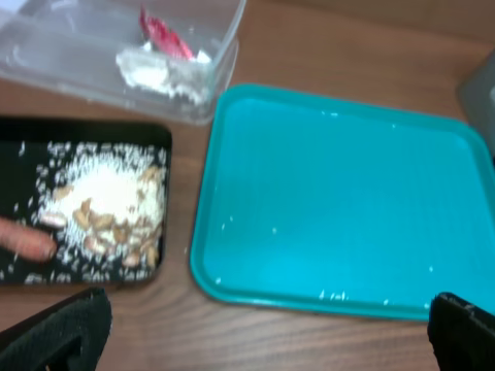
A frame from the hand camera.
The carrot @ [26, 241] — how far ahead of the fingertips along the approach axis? 18.8cm
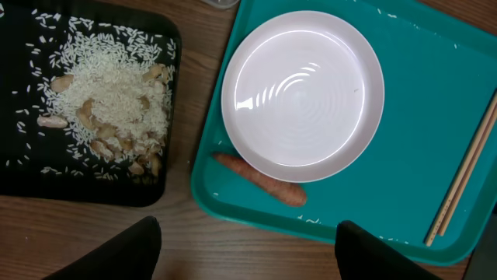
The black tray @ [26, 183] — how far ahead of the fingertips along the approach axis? 14.8cm
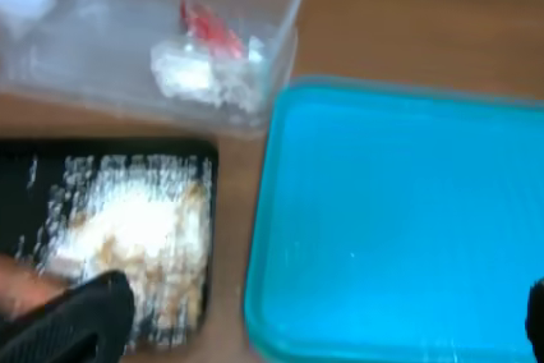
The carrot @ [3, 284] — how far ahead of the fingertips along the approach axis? 17.1cm
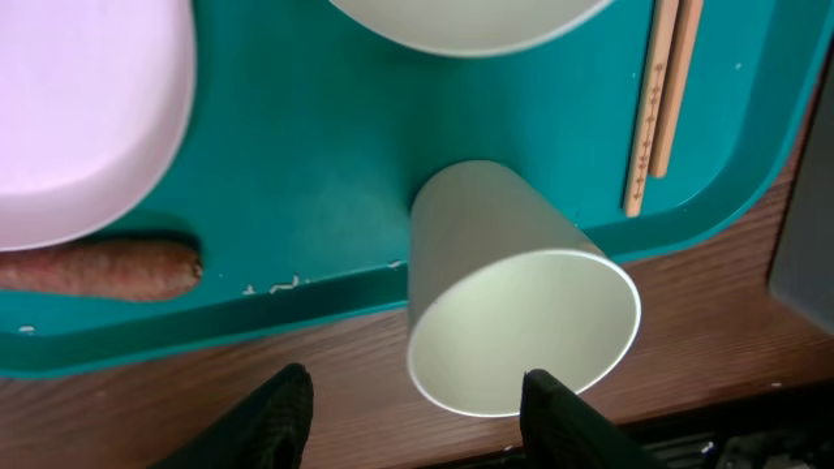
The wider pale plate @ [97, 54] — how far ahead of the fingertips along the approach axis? 8.9cm
